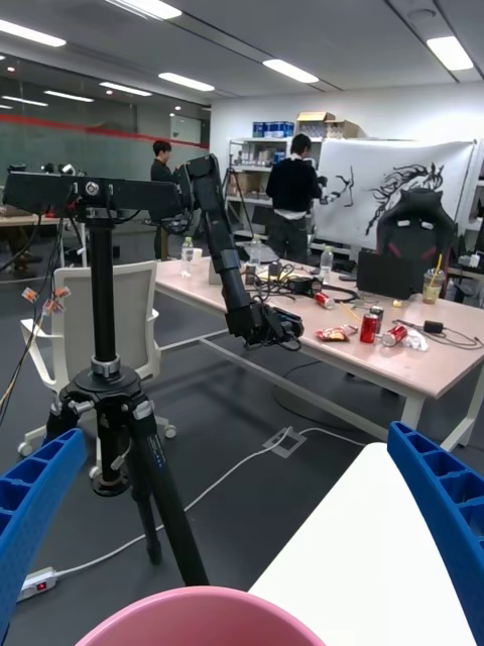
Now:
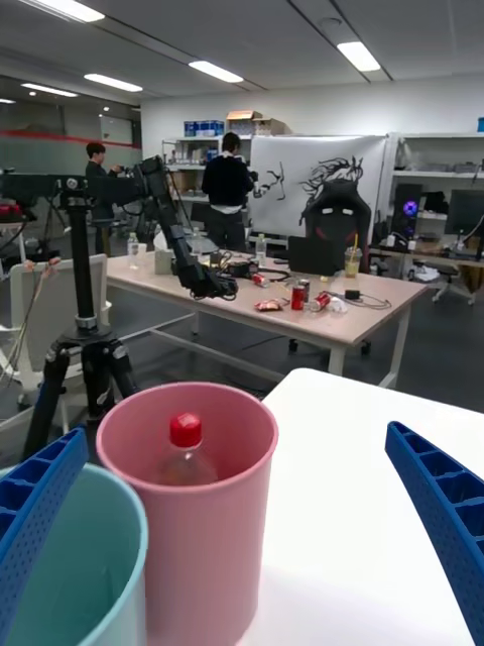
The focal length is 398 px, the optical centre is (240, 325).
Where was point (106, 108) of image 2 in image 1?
[177, 107]
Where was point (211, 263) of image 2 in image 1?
[269, 275]
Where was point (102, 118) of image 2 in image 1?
[173, 117]
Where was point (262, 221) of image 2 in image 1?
[327, 229]
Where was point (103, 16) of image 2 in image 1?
[180, 13]
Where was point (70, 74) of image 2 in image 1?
[145, 73]
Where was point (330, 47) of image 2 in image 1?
[418, 44]
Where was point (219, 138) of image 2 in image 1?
[288, 140]
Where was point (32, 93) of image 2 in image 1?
[109, 92]
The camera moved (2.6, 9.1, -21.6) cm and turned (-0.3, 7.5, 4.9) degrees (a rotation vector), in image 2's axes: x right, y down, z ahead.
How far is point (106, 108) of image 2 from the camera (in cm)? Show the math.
Same point in image 1: (177, 107)
Lens distortion: small
Corrected for the turn = (177, 107) rotated by (0.3, -7.5, -4.9) degrees = (102, 106)
Disparity in x = 102 − 106 = -4 px, too small to triangulate
Depth ≈ 699.3 cm
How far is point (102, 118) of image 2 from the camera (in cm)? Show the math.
Same point in image 1: (173, 117)
Lens distortion: small
Corrected for the turn = (173, 117) rotated by (0.3, -7.5, -4.9) degrees = (99, 116)
Disparity in x = 99 − 102 = -3 px, too small to triangulate
Depth ≈ 700.8 cm
